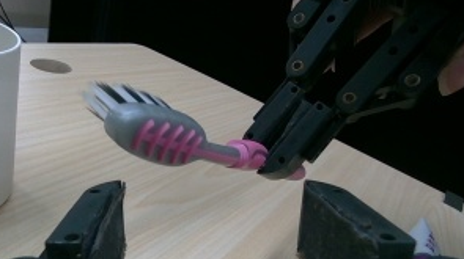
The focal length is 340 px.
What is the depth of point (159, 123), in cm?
7.7
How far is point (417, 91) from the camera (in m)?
0.126
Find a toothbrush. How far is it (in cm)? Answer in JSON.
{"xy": [151, 129], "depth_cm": 7.6}
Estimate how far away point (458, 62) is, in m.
0.123
